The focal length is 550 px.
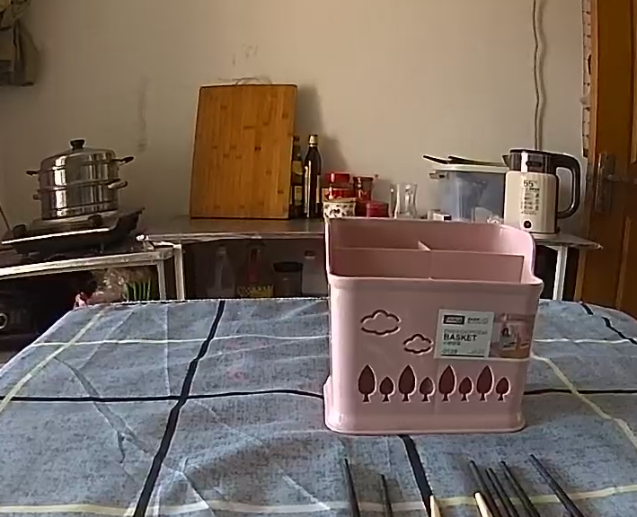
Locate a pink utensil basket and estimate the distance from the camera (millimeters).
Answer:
(429, 342), 358 millimeters

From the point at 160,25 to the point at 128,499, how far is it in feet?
5.662

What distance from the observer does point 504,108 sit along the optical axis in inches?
69.59

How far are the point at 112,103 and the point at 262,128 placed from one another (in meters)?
0.512

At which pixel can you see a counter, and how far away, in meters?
(246, 230), 1.404 meters

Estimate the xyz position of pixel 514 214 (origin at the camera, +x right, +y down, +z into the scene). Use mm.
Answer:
(508, -135, 1402)

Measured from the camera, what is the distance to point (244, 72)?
1.718m

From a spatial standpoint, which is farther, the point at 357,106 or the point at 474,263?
the point at 357,106

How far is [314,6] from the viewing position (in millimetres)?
1698

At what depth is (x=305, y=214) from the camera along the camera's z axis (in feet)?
5.666

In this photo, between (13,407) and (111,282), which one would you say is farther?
(111,282)

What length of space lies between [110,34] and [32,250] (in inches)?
31.85

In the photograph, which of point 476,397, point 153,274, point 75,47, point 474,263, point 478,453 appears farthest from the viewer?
point 75,47

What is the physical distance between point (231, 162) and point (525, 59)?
1.039 meters

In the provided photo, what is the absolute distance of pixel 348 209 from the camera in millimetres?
1623

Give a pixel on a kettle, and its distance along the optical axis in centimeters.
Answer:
[541, 188], 135.5 centimeters

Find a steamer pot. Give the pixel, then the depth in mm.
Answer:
(79, 180), 1406 mm

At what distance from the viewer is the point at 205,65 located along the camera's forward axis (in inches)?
67.15

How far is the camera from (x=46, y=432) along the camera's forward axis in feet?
1.171

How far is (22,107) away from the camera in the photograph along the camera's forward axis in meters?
1.660

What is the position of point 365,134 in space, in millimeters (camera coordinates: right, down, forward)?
(144, -408, 1762)
